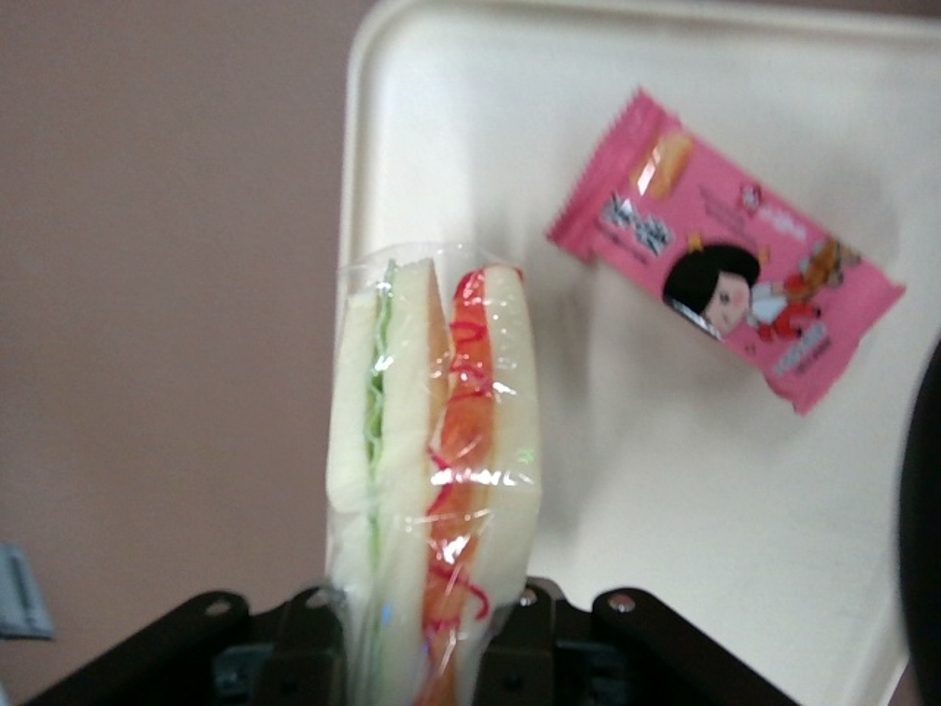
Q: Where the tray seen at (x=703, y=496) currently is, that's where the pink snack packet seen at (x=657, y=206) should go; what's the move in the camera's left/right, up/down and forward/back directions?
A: Right: 4.0 cm, down: 11.1 cm, forward: 6.2 cm
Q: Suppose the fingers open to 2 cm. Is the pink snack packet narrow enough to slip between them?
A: No
